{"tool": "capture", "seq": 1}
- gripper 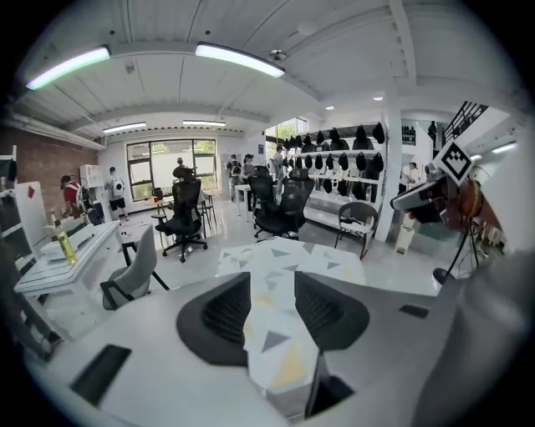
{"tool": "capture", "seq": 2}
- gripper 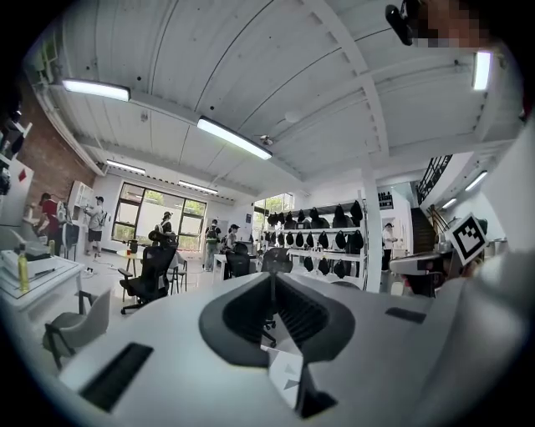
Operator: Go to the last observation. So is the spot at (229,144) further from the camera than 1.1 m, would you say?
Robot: Yes.
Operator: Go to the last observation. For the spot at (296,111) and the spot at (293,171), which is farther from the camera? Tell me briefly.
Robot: The spot at (293,171) is deeper.
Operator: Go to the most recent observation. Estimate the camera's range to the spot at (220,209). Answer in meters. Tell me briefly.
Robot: Estimated at 4.52 m.
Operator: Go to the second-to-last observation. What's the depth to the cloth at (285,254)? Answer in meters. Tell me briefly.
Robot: Estimated at 0.60 m.
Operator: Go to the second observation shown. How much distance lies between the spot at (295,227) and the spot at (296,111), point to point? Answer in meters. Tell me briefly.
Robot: Around 2.00 m, point to point.
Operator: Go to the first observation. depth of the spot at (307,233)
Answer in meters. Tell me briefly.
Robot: About 2.26 m.
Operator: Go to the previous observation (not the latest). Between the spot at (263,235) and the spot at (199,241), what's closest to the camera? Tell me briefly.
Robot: It's the spot at (199,241).
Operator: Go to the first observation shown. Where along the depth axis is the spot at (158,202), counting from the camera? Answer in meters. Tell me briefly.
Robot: Close to 1.62 m.
